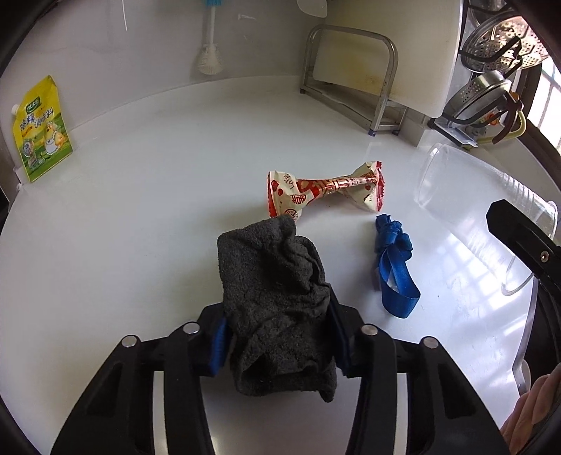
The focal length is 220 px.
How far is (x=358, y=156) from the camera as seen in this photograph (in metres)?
0.25

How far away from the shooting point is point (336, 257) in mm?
154

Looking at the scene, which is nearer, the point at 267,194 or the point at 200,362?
the point at 200,362

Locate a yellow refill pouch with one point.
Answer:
[40, 130]

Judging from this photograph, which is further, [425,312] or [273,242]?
[425,312]

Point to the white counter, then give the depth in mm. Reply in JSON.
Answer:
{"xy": [140, 210], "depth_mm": 164}

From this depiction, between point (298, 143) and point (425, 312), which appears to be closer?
point (425, 312)

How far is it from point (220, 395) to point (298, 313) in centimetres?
6.9

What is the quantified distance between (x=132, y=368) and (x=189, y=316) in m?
0.07

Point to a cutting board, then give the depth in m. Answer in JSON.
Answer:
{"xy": [367, 81], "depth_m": 0.253}

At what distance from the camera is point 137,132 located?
0.26 m

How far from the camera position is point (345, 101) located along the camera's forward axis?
0.32 metres

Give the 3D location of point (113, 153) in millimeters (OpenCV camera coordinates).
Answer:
(-239, -115, 222)

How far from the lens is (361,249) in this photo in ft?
0.53

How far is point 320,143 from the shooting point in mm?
256

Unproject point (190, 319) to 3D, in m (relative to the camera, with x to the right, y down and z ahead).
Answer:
(-0.055, 0.053, 0.116)

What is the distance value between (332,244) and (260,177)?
95 millimetres

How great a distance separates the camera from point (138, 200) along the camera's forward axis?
17.1 cm

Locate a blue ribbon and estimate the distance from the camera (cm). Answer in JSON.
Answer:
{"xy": [394, 266], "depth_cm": 13.8}

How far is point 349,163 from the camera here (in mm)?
234

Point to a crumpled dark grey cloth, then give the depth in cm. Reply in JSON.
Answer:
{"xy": [277, 298], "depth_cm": 9.0}

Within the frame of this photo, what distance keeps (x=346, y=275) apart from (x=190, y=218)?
0.13 meters
